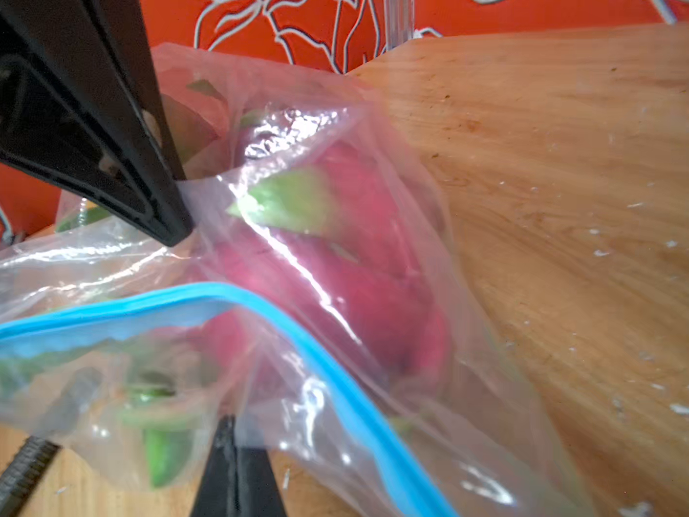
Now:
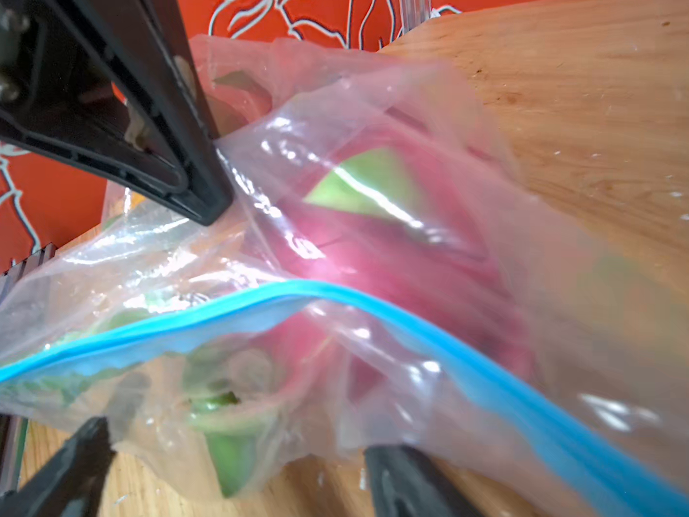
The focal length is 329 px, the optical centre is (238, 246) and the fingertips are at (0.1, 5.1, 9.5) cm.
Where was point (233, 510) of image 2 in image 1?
[165, 503]
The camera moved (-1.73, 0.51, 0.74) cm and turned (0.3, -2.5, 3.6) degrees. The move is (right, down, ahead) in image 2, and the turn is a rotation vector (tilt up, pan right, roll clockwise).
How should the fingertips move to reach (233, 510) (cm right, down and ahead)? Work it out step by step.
Same point in image 1: (165, 503)
Lens distortion: small
Corrected for the turn = (165, 503) rotated by (-0.3, 2.5, -3.6) degrees = (196, 507)
Disparity in x = 196 - 233 = -37 px
Pixels from centre = 196 - 238 = -42 px
Depth = (focal length × move right - pixels from centre × move ahead) / disparity = (329 × (-1.73) - (-42) × 0.74) / (-37) = (-569.17 - (-31.08)) / (-37) = -538.09 / (-37) = 14.5 cm
Right of the camera ≈ -0.2 cm
Down from the camera ≈ 10.9 cm
Offset = (right, down, depth) - fingertips = (-0.2, 10.9, 14.5) - (0.1, 5.1, 9.5) = (-0.3, 5.8, 5.0) cm
Between the fingers? no
